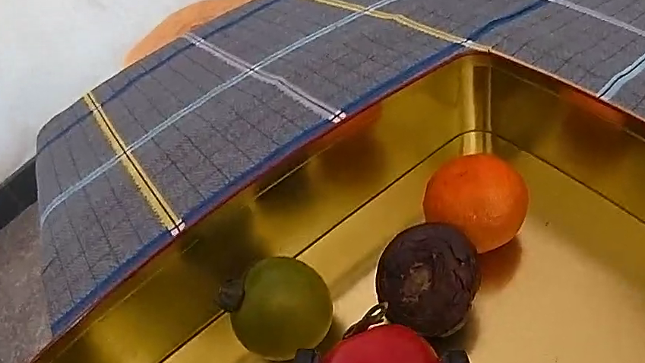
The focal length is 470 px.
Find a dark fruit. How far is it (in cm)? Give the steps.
Location: (428, 274)
Endpoints: (380, 257), (474, 295)
Span in pixels = sqrt((474 - 380)**2 + (295 - 257)**2) = 101 px
Physical span ~ 3.6 cm
Depth = focal length * physical span / span in pixels = 470 * 3.6 / 101 = 16.8 cm
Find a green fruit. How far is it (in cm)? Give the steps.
Location: (281, 309)
Endpoints: (234, 331), (325, 283)
Span in pixels = sqrt((325 - 234)**2 + (331 - 283)**2) = 103 px
Physical span ~ 3.6 cm
Depth = focal length * physical span / span in pixels = 470 * 3.6 / 103 = 16.4 cm
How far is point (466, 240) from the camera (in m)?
0.156
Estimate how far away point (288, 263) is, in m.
0.158
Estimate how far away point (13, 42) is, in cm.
103.4
